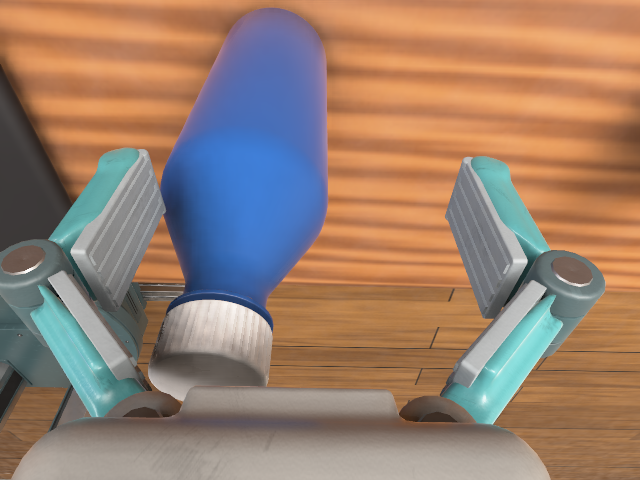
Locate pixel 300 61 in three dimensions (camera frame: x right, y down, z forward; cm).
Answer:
(-0.9, -8.7, 20.0)

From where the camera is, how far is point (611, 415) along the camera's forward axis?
173.5cm

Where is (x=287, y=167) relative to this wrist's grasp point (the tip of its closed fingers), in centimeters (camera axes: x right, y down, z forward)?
(-0.7, -0.6, 0.6)

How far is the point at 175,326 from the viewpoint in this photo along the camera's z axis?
0.353ft

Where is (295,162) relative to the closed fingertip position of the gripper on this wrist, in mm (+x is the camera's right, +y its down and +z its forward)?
(-4, -8, 9)

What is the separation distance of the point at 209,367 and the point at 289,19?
0.202 meters

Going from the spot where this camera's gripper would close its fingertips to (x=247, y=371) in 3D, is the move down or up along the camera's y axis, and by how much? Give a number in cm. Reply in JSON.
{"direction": "down", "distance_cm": 5.3}

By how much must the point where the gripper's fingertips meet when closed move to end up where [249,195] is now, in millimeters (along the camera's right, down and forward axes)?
(-18, 4, -2)

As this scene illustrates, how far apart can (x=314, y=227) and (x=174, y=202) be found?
0.050 meters

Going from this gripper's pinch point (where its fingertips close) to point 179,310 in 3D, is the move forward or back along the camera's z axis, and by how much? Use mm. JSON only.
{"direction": "back", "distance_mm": 24}

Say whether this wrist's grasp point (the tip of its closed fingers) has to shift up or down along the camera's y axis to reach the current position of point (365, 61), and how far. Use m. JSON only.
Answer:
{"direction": "up", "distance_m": 0.097}

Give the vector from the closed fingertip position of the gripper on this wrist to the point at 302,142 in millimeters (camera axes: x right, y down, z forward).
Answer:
(-2, -18, 18)

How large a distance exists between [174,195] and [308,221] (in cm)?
4.7

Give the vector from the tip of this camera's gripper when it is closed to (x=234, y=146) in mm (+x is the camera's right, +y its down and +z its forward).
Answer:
(-24, -12, 2)

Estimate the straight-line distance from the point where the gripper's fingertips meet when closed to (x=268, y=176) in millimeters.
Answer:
13

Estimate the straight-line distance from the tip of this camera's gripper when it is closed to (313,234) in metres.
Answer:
0.027

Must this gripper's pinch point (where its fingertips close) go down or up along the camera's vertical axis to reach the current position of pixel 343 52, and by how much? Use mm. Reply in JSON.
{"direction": "up", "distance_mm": 101}

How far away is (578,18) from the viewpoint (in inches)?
9.77

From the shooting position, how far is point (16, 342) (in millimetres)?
876

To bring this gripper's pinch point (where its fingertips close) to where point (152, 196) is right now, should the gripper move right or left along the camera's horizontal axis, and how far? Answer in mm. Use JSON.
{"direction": "left", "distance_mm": 48}
